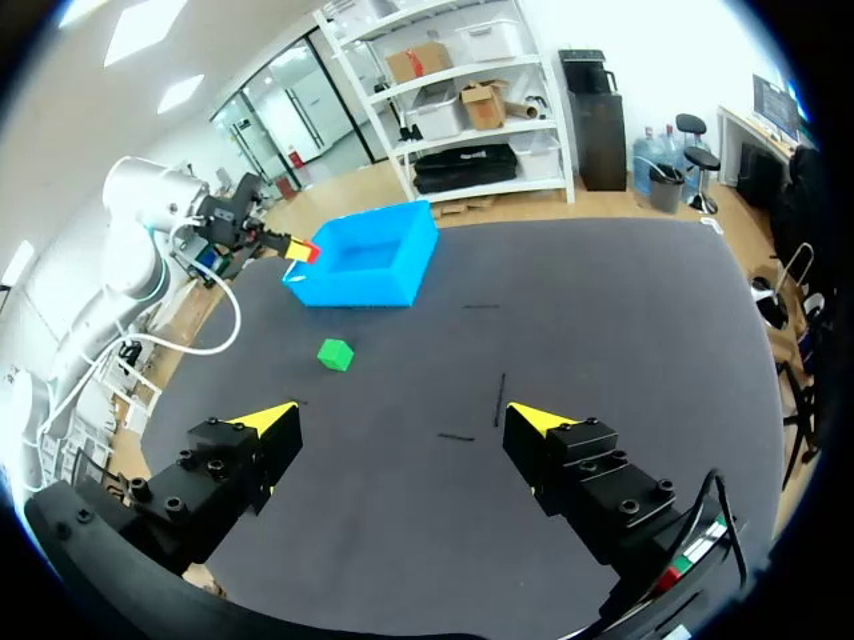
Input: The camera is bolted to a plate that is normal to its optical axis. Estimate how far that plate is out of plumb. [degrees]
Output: 47
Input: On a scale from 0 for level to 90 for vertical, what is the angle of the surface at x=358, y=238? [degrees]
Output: 84
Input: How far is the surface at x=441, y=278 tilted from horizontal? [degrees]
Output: 0
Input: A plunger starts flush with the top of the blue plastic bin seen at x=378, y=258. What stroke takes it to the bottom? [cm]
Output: 7.1
